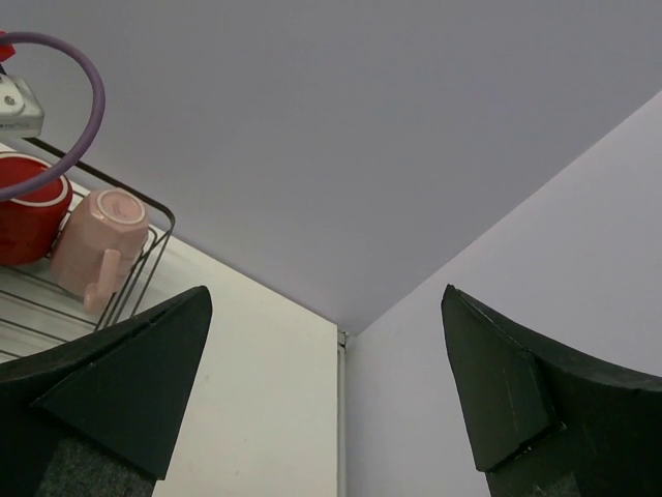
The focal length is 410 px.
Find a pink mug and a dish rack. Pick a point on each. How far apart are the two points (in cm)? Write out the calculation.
Pink mug: pixel (99, 243), depth ≈ 42.0 cm
Dish rack: pixel (42, 316), depth ≈ 44.0 cm
Gap across the image ≈ 10.9 cm
Depth gap = 44.0 − 42.0 = 2.0 cm
Straight-line distance = √(gap across the image² + depth gap²) = √(10.9² + 2.0²) = 11.1 cm
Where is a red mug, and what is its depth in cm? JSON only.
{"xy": [31, 217], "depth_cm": 39.9}
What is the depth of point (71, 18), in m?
0.450
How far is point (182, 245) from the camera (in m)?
0.647
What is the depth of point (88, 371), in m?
0.079
